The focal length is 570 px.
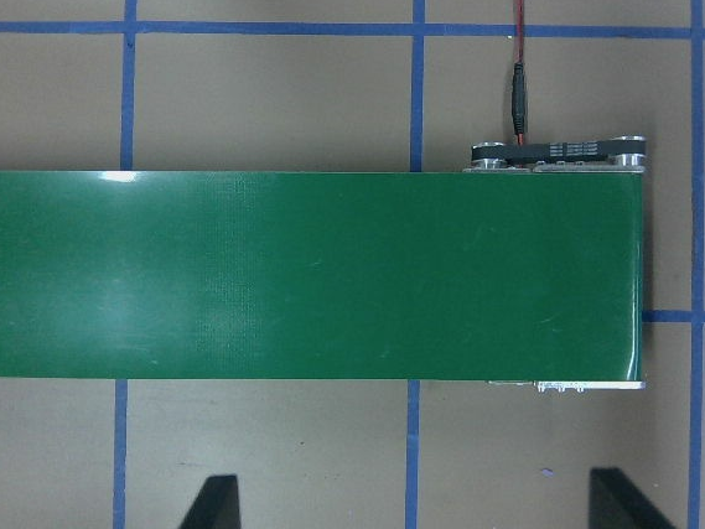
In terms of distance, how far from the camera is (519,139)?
18.54 inches

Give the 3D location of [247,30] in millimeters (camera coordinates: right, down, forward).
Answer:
(-87, -194, 480)

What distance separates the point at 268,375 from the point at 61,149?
0.262 meters

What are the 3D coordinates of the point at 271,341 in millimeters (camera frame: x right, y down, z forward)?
(-58, 55, 412)

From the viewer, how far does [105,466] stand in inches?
18.85

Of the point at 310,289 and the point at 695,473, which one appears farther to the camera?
the point at 695,473

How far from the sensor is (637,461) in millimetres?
469

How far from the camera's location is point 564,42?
0.474 m

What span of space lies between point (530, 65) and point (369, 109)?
0.457 ft

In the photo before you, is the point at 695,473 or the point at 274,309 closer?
the point at 274,309

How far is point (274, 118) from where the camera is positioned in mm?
479

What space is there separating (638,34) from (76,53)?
468 millimetres

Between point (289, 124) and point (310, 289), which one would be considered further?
point (289, 124)

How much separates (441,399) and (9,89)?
1.449 feet

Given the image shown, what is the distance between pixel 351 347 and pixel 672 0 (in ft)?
1.289

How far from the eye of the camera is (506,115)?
47.5 centimetres

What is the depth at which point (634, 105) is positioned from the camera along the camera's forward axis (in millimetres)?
472

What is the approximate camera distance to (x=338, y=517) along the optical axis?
1.555ft

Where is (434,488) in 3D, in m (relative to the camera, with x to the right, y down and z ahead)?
(0.068, 0.187, 0.472)

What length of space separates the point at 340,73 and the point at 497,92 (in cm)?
13.2

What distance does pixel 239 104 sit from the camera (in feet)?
1.573
